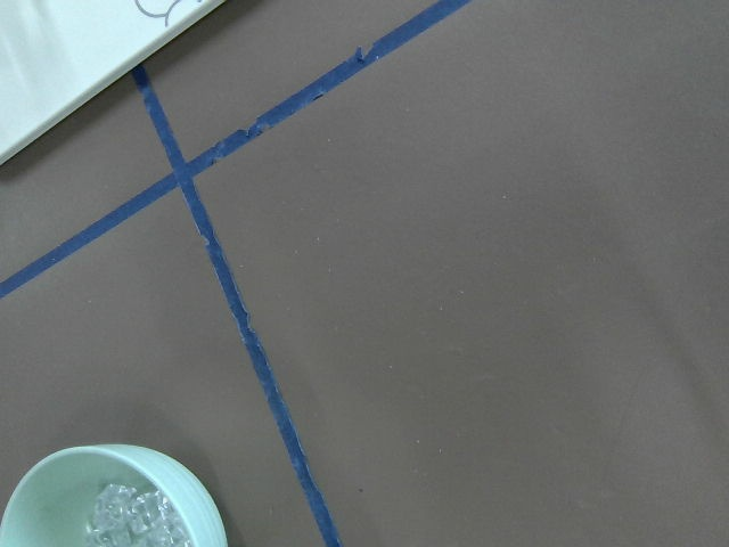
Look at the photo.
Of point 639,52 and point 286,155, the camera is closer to point 639,52.
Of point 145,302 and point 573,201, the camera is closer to point 573,201.
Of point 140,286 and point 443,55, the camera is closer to point 443,55.
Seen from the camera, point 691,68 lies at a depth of 9.7 inches.
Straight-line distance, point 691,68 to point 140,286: 12.9 inches.
